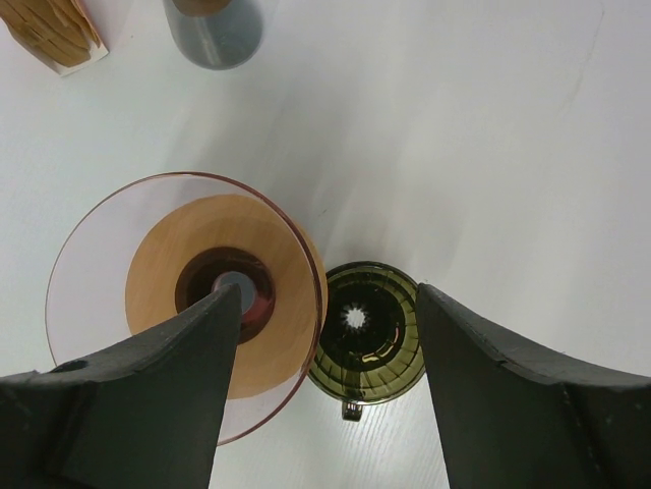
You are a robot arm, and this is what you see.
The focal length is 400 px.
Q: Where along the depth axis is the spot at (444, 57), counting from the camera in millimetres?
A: 393 mm or so.
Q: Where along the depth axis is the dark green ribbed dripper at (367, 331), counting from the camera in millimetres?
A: 355 mm or so.
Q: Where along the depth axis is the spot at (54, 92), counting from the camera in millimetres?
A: 385 mm or so.
